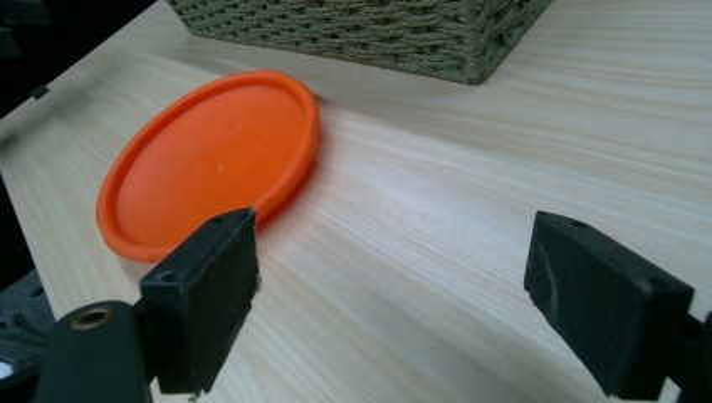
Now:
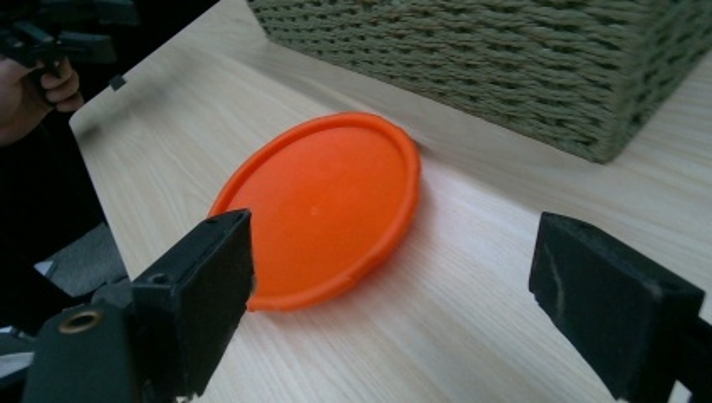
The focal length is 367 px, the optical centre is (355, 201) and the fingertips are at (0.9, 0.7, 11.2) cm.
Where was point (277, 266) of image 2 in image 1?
[179, 219]
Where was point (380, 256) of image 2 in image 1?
[277, 196]
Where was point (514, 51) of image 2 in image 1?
out of view
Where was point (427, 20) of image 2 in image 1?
out of view
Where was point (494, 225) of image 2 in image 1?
[383, 151]
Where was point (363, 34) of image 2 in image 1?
[264, 4]
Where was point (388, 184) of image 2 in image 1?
[286, 130]
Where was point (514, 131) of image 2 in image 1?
[403, 72]
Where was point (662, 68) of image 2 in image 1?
out of view
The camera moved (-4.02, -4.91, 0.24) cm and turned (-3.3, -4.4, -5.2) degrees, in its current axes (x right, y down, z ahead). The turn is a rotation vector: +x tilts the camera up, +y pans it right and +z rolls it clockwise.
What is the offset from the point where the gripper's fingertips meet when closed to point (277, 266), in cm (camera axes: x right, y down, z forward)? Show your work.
Same point in image 1: (179, 219)
Lens distortion: small
Without the rotation = (179, 219) rotated by (3.3, 4.4, 5.2) degrees = (213, 183)
Disparity in y = 183 - 266 = -83 px
Pixels from centre = 183 - 201 = -18 px
Depth = (focal length · move down - pixels from centre · move ahead) / disparity = (367 · (-4.91) - (-18) · 0.24) / (-83) = (-1801.97 - (-4.32)) / (-83) = -1797.65 / (-83) = 21.7 cm
Right of the camera = (x - centre x) · depth / focal length = (277 - 355) · 21.7 / 367 = -4.6 cm
Down from the camera = (y - centre y) · depth / focal length = (266 - 201) · 21.7 / 367 = 3.8 cm
From the fingertips = (right, down, depth) - fingertips = (-4.6, 3.8, 21.7) - (0.9, 0.7, 11.2) = (-5.5, 3.1, 10.5) cm
Between the fingers? no
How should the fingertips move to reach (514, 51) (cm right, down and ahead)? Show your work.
Same point in image 1: out of view, so can't triangulate
Estimated depth ≈ 18.3 cm
Right of the camera = (x - centre x) · depth / focal length = (514 - 355) · 18.3 / 367 = 7.9 cm
Down from the camera = (y - centre y) · depth / focal length = (51 - 201) · 18.3 / 367 = -7.5 cm
From the fingertips = (right, down, depth) - fingertips = (7.9, -7.5, 18.3) - (0.9, 0.7, 11.2) = (7.0, -8.2, 7.1) cm
Between the fingers? no
